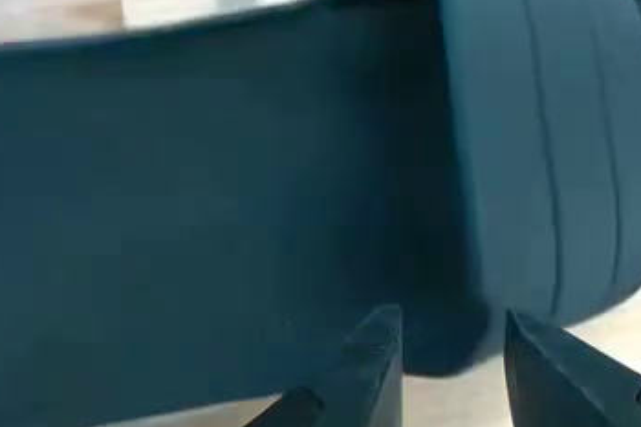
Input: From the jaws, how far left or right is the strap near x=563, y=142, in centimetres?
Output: right by 2.5
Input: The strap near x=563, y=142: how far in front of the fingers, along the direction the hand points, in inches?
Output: 1.7
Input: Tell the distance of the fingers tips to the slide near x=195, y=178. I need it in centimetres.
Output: 8.5
